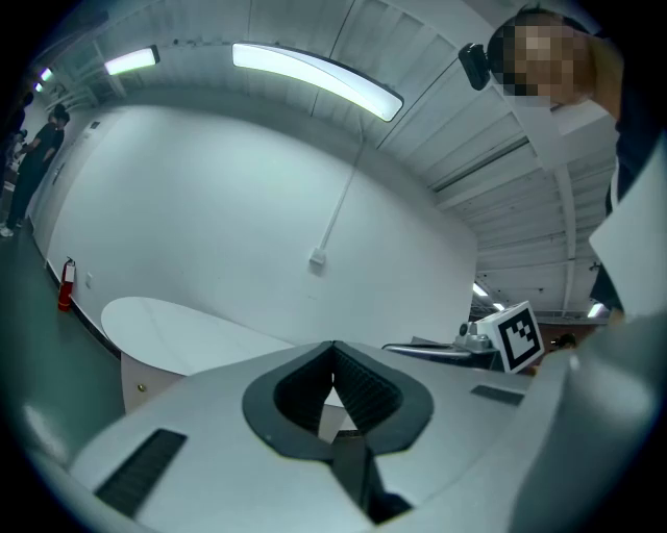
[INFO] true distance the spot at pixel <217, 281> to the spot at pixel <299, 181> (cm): 84.7
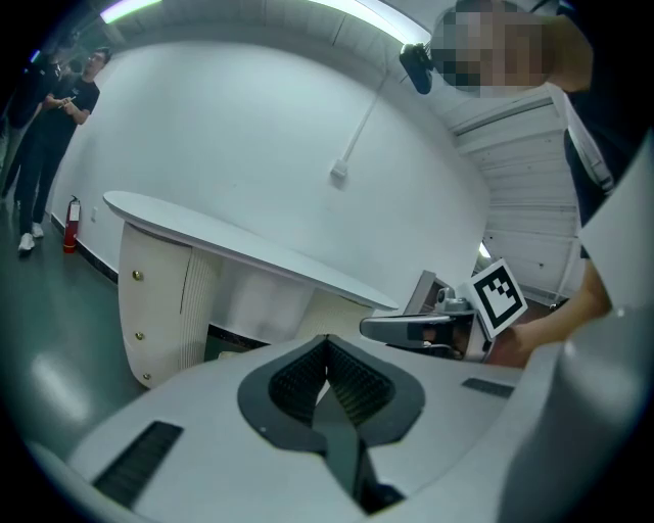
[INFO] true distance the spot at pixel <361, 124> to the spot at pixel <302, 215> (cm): 77.5
